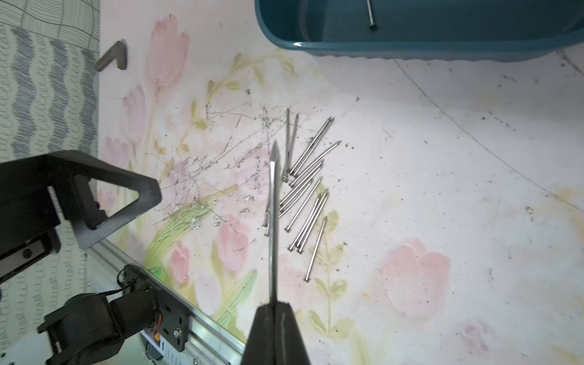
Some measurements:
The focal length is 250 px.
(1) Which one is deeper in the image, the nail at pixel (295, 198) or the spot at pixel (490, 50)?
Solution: The nail at pixel (295, 198), I'd say.
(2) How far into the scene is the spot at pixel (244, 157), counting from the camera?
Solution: The camera is 12.9 inches from the spot at pixel (244, 157).
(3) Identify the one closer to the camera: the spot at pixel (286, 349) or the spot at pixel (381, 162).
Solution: The spot at pixel (286, 349).
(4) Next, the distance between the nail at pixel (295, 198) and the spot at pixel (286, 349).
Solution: About 8.8 inches.
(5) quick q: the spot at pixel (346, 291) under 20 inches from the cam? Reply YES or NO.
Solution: YES
